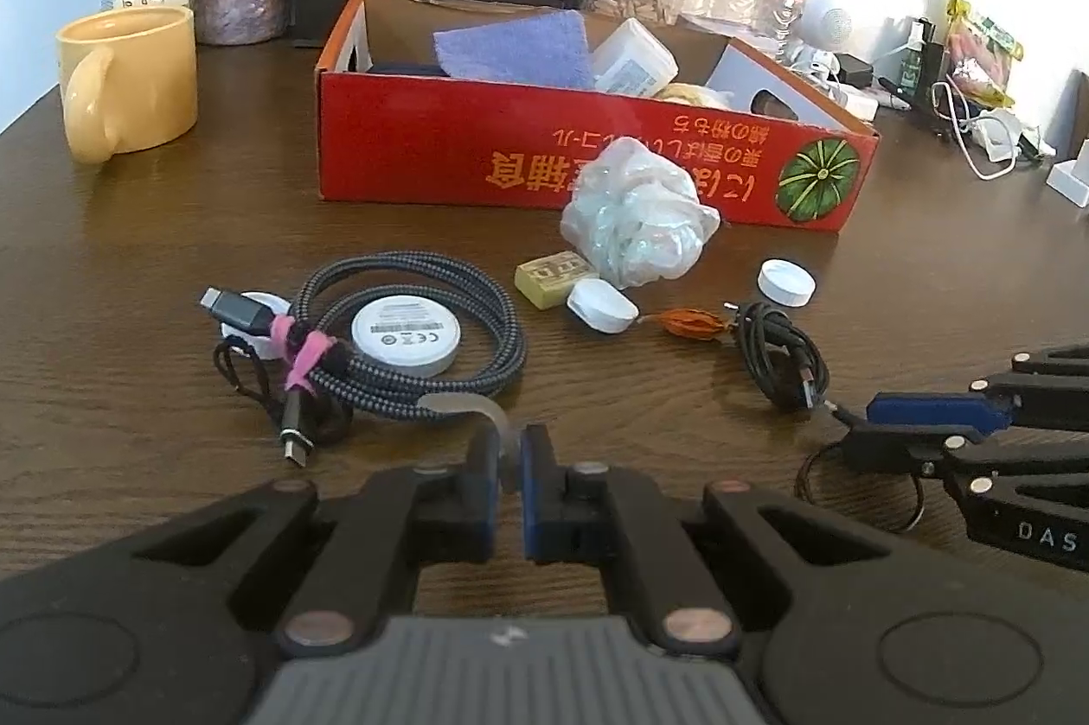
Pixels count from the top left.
If you number the objects in this photo along a horizontal line so that the yellow mug gets a larger number than the white cap at 784,281, do you start counting from the left or right?
A. left B. right
B

In a left-to-right mirrored copy of this picture, which half holds the yellow mug: left or right?
A. left B. right
B

If one arm comes in from the left edge of the photo and another from the right, which arm is farther from the white cap at 784,281, right or left?
A. right B. left
B

